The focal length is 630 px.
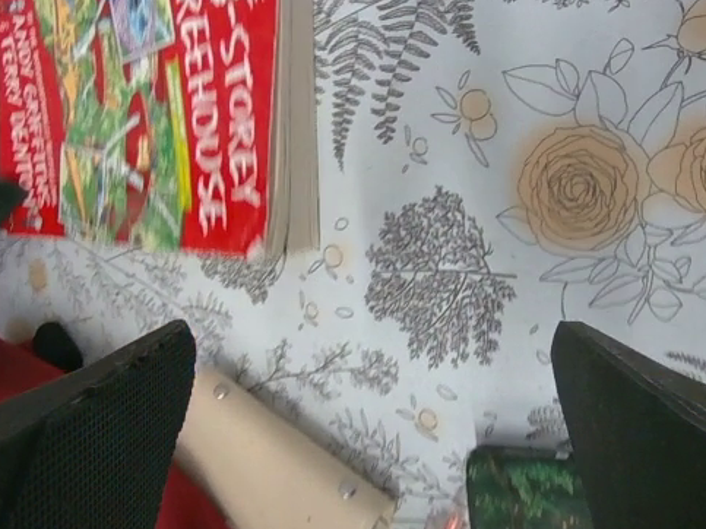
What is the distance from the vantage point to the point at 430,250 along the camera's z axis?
226mm

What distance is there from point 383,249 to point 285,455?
9.4 centimetres

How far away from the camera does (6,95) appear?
344 mm

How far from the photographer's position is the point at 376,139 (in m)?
0.23

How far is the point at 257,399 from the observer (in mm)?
286

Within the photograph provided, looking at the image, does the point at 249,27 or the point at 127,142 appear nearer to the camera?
the point at 249,27

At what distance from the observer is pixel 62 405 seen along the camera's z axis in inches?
3.71

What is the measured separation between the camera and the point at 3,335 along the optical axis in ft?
1.37

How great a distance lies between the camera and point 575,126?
19.1 centimetres

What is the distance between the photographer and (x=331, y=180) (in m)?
0.25

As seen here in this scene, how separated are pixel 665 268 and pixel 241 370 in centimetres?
18.5

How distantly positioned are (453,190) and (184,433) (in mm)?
165

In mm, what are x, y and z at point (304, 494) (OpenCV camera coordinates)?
(-19, 91, 250)

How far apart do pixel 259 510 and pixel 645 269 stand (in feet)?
0.59

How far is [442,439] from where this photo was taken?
9.15 inches

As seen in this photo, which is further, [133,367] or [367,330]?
[367,330]

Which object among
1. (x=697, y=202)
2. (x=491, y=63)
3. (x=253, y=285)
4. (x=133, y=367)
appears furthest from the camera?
(x=253, y=285)

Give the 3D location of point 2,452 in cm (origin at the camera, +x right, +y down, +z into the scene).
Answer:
(-4.2, 2.3, 7.7)

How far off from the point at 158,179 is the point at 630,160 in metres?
0.19

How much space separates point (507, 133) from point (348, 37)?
0.07 metres

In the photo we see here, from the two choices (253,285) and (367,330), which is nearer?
(367,330)

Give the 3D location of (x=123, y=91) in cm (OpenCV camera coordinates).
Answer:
(-10.3, -7.8, 28.8)

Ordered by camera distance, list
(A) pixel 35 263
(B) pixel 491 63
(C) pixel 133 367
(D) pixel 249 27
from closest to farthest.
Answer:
(C) pixel 133 367
(B) pixel 491 63
(D) pixel 249 27
(A) pixel 35 263
